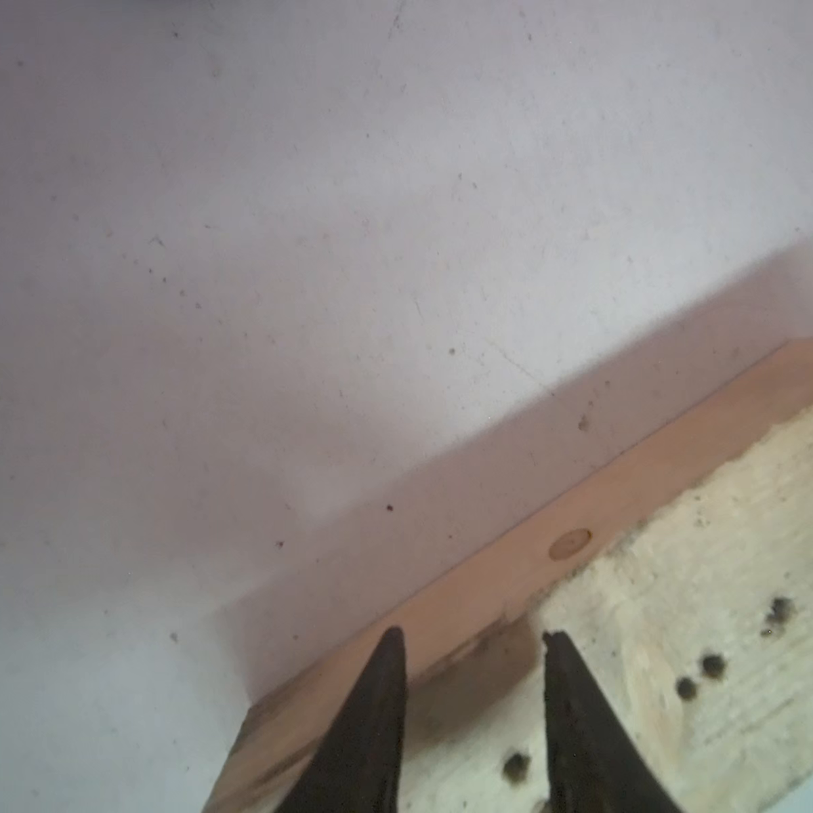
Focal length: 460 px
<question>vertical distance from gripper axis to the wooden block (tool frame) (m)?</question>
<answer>0.015 m up.</answer>
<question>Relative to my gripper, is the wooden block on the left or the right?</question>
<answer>Right.</answer>
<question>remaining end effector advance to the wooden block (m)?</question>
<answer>0.024 m.</answer>
